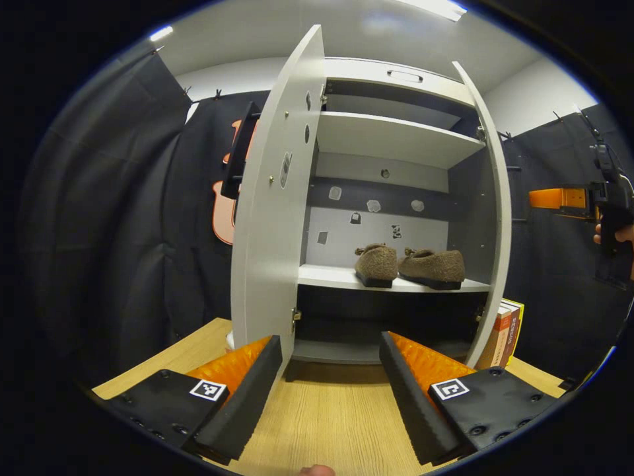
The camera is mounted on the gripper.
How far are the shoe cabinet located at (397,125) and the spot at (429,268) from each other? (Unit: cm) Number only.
43.2
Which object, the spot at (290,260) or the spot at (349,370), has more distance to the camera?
spot at (349,370)
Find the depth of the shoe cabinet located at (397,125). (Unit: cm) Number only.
47.5
